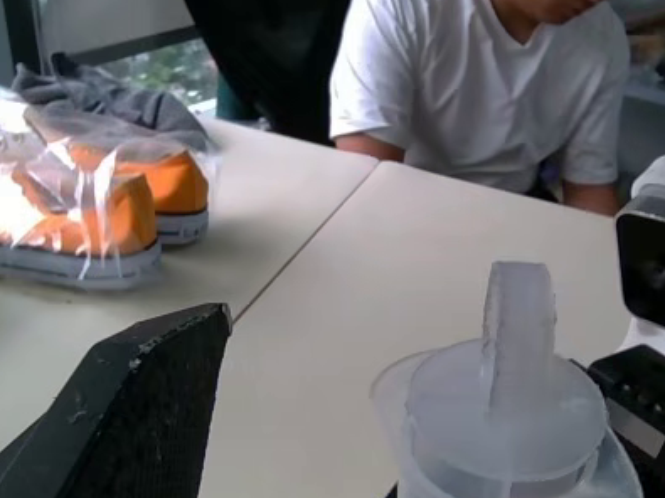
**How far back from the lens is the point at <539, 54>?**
95.8 centimeters from the camera.

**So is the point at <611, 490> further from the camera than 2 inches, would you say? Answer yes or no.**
Yes.

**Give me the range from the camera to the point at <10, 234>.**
Estimated at 47.9 centimeters.

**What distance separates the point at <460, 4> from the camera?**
It's about 91.5 centimeters away.

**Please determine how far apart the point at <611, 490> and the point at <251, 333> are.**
It comes to 36.4 centimeters.

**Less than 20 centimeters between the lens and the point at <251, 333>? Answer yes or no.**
No.

